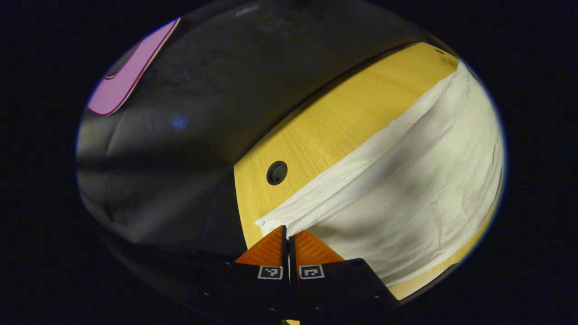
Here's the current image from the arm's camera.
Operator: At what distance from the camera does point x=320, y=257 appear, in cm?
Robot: I'd say 7.6cm.
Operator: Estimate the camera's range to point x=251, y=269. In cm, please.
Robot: I'd say 5.7cm.
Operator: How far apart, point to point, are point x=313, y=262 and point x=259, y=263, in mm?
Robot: Just about 34mm.
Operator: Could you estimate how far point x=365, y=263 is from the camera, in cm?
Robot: Somewhere near 5.5cm.
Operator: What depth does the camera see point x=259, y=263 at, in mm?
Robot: I'd estimate 70mm.
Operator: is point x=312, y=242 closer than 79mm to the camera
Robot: No
